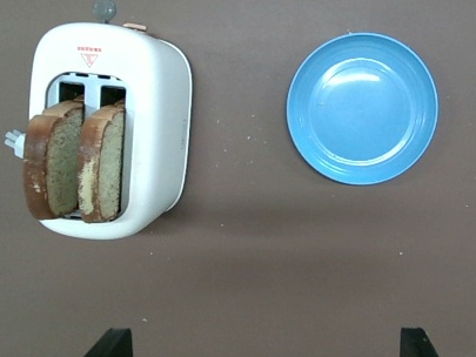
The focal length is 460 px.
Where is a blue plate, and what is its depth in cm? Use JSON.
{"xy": [361, 96], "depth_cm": 61.0}
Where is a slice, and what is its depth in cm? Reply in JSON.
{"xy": [51, 146], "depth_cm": 39.7}
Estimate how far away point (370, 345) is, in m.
0.668
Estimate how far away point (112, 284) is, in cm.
64.7
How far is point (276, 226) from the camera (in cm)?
64.0
